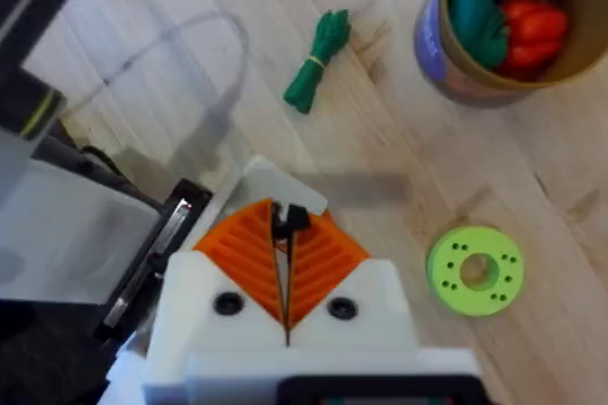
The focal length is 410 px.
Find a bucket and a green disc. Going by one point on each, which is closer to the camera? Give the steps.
Bucket: at (468, 83), depth ≈ 34.9 cm
Green disc: at (479, 299), depth ≈ 39.8 cm
Compare the depths: 34.9 < 39.8
Closer to the camera: bucket
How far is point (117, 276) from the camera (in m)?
0.220
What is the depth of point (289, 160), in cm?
41.4
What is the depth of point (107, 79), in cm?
41.3
